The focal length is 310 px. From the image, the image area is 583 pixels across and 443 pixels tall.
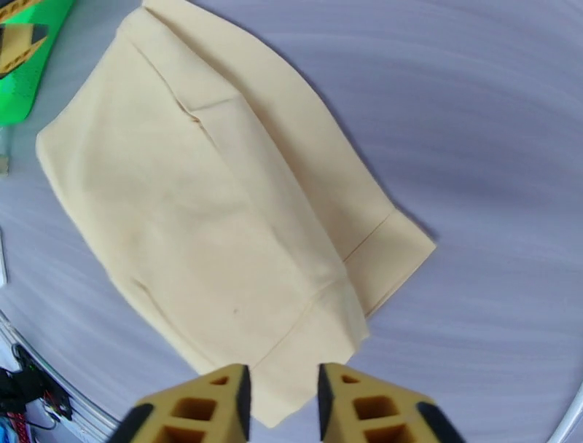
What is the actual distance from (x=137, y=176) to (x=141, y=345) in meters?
0.167

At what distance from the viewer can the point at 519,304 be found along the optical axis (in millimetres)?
181

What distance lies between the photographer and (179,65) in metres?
0.250

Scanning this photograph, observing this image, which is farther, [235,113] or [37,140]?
[37,140]

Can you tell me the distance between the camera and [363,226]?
0.213m

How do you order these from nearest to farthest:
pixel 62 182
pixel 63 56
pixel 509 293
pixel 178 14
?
pixel 509 293
pixel 178 14
pixel 62 182
pixel 63 56

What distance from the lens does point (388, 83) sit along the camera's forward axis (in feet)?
0.673

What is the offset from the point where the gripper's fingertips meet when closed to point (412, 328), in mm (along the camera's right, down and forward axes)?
(88, 28, 114)

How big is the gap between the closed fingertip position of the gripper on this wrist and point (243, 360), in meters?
0.141

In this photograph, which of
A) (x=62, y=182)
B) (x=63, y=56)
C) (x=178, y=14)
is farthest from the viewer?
(x=63, y=56)

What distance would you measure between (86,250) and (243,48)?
0.869 ft

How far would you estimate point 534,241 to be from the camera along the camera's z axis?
0.582 ft

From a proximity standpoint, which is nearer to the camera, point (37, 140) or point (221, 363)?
point (221, 363)

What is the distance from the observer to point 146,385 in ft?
0.878

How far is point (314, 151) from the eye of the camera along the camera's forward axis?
22.1cm

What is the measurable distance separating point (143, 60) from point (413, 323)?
35.4 centimetres

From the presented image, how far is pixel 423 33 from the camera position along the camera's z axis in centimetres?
19.5

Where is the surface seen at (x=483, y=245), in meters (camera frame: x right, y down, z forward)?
(0.141, 0.015, 0.190)

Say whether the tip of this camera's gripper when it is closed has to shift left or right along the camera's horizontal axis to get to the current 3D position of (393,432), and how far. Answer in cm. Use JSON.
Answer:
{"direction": "right", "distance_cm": 2.3}

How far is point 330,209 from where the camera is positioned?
8.60 inches

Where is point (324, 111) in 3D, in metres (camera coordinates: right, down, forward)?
(0.026, -0.085, 0.218)

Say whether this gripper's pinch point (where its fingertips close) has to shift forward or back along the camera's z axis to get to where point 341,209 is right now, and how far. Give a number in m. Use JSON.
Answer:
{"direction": "forward", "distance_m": 0.127}

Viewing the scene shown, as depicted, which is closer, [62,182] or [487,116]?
[487,116]

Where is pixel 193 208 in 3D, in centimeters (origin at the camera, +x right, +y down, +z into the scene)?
(-7.6, -1.3, 23.4)

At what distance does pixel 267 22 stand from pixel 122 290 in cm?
28.0

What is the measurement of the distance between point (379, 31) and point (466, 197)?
14.9cm

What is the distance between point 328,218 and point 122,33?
1.092ft
